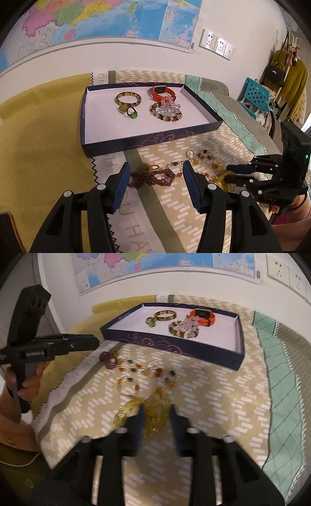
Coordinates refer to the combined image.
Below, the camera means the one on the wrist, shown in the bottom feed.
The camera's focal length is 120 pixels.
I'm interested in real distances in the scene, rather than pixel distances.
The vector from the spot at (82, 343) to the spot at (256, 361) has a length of 273 mm.
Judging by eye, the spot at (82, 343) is 130 mm from the camera.
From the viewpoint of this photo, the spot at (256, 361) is 153 mm away.
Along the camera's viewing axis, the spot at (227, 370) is 153 mm out.
